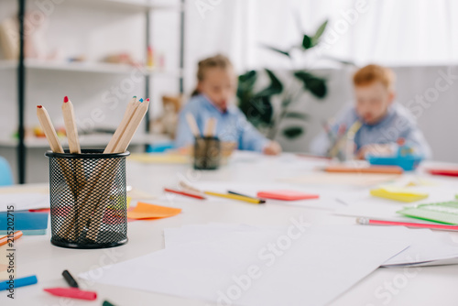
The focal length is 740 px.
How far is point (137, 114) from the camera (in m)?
0.78
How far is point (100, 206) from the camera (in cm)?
78.6
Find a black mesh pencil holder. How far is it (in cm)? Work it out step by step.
Pixel: (88, 199)
Endpoints: (84, 150), (91, 247)
Apparent size = sqrt((91 - 84)^2 + (247 - 150)^2) = 97 px
Physical size: about 10.4 cm
Depth = focal length * physical size / apparent size = 740 * 10.4 / 97 = 79.3 cm
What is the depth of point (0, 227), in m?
0.85
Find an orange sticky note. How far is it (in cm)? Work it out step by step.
Pixel: (152, 212)
Endpoints: (127, 212), (180, 211)
Apparent size = sqrt((180 - 127)^2 + (212 - 211)^2) = 53 px
Physical size: about 6.9 cm
Depth = focal length * physical size / apparent size = 740 * 6.9 / 53 = 96.3 cm
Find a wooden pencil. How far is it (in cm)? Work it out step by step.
Pixel: (112, 176)
Endpoints: (90, 238), (147, 99)
Apparent size = sqrt((147 - 90)^2 + (238 - 99)^2) = 150 px
Physical size: about 16.0 cm
Depth = focal length * physical size / apparent size = 740 * 16.0 / 150 = 78.9 cm
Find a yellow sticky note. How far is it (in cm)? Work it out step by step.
Pixel: (398, 194)
Endpoints: (371, 191), (427, 196)
Apparent size = sqrt((427 - 371)^2 + (196 - 191)^2) = 56 px
Physical size: about 8.4 cm
Depth = focal length * physical size / apparent size = 740 * 8.4 / 56 = 111.0 cm
